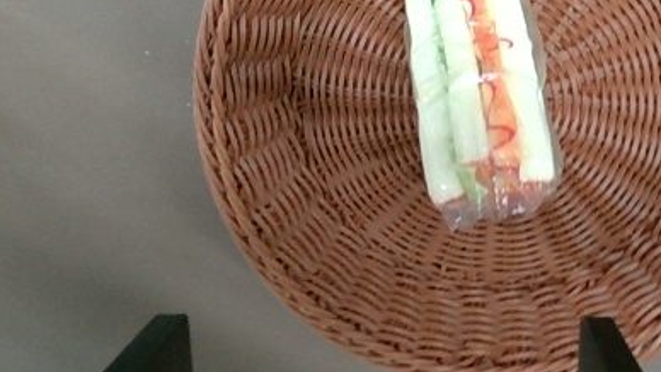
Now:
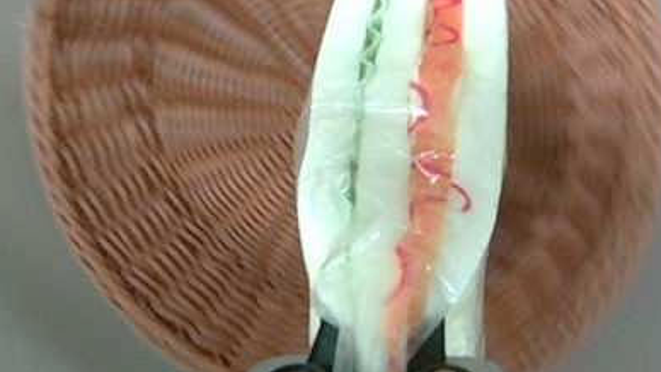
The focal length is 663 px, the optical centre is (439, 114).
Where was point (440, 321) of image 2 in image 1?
moved
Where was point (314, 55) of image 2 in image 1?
hidden
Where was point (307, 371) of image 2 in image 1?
on the gripper
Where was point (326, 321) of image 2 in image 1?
on the gripper
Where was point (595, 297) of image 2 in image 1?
out of view
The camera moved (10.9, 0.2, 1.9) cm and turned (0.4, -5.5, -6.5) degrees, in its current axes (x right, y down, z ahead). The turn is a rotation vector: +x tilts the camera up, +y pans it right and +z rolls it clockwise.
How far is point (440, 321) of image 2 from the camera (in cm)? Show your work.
In image 1: it moved, so can't triangulate
Estimated depth ≈ 13.9 cm
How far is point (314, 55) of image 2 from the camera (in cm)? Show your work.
In image 1: hidden, so can't triangulate
Estimated depth ≈ 33.0 cm
